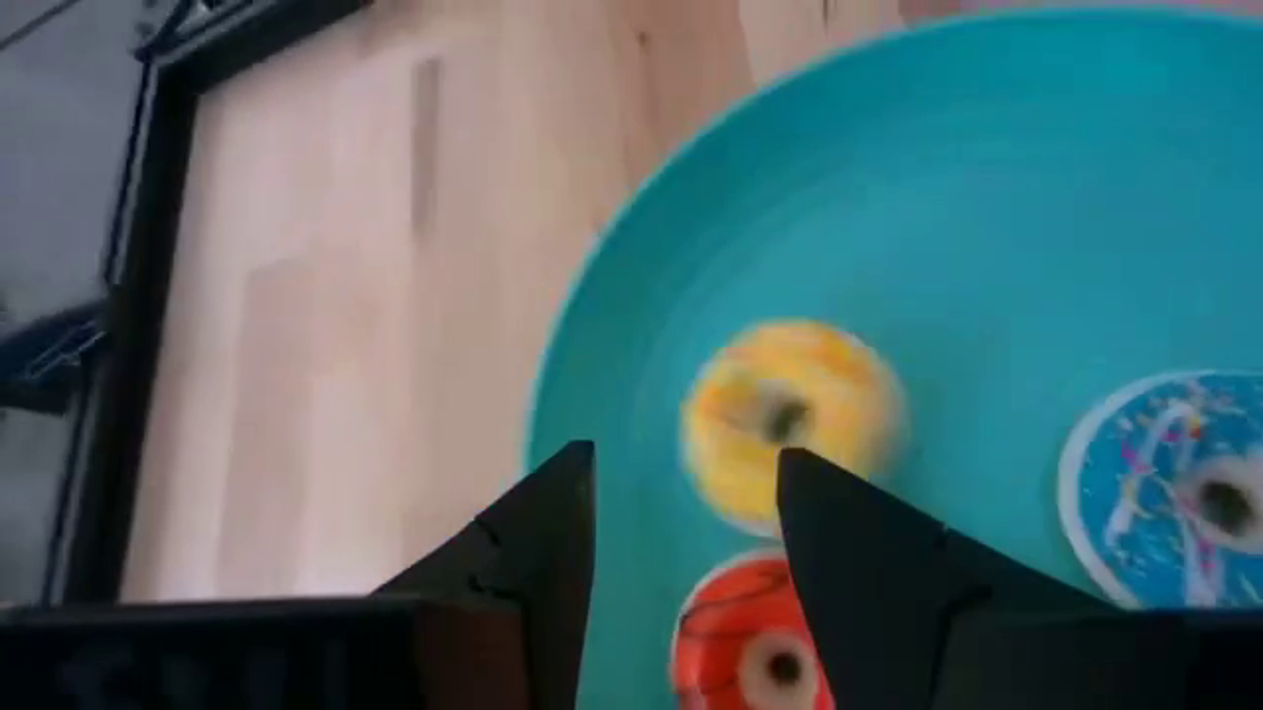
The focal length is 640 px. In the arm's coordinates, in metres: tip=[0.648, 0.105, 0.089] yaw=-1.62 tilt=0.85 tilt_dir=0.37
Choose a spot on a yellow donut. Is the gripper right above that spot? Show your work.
Yellow donut: at (790, 419)
Where the gripper would land: (762, 512)
Gap right in the image ≈ 0.008 m
Gap up in the image ≈ 0.020 m
Image right, in the arm's axes = (cos(yaw), sin(yaw)) = (cos(-1.62), sin(-1.62)) = (-0.049, -0.999)
Image up, in the arm's axes = (-sin(yaw), cos(yaw)) = (0.999, -0.049)
Move = gap right · image right + gap up · image up = 0.008 · (-0.049, -0.999) + 0.020 · (0.999, -0.049) = (0.020, -0.009) m
Goal = tip + move = (0.648, 0.105) + (0.020, -0.009) = (0.668, 0.096) m
Distance to move = √(0.020² + (-0.009)²) = 0.022 m
Lined up (within 0.02 m)? 0.022 ≥ 0.02, so no
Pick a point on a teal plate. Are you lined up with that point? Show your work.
Teal plate: at (652, 296)
Where the gripper would land: (762, 512)
Gap right in the image ≈ -0.026 m
Gap up in the image ≈ 0.061 m
Image right, in the arm's axes = (cos(yaw), sin(yaw)) = (cos(-1.62), sin(-1.62)) = (-0.049, -0.999)
Image up, in the arm's axes = (-sin(yaw), cos(yaw)) = (0.999, -0.049)
Move = gap right · image right + gap up · image up = -0.026 · (-0.049, -0.999) + 0.061 · (0.999, -0.049) = (0.062, 0.023) m
Goal = tip + move = (0.648, 0.105) + (0.062, 0.023) = (0.710, 0.128) m
Distance to move = √(0.062² + 0.023²) = 0.066 m
Lined up (within 0.02 m)? 0.066 ≥ 0.02, so no
